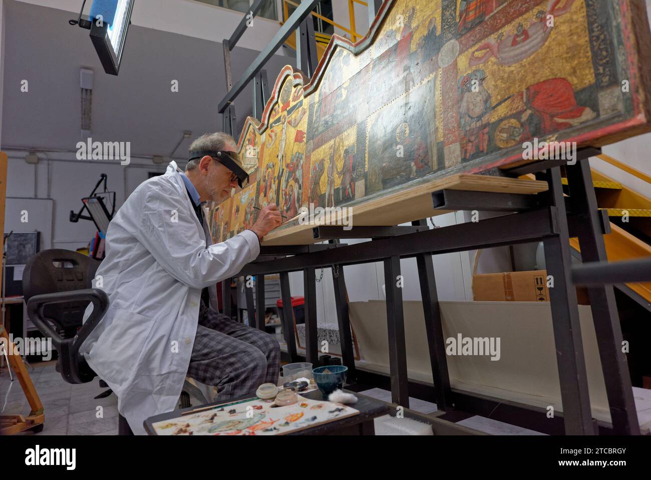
**Quick one: depth of the plaid trousers?**
About 1.72 meters

**The easel at (472, 236) and the cardboard box at (517, 287): how much farther off is the second one?**
About 0.92 meters

**The artist's palette at (254, 419) from the wooden support plank at (407, 204), distance?**
About 0.73 meters

**Which one is closer to the lens, point (645, 121) or point (579, 407), in this image?**
Point (645, 121)

**Please give distance of the easel at (472, 236) from the cardboard box at (517, 287).**
About 1.09 meters

**depth of the artist's palette**
About 1.24 meters

**Distance from camera to the wooden support plank: does it exceed 1 meter? (Y/N)**
Y

**how far between the plaid trousers at (232, 356) and point (579, 407)**
About 1.09 meters

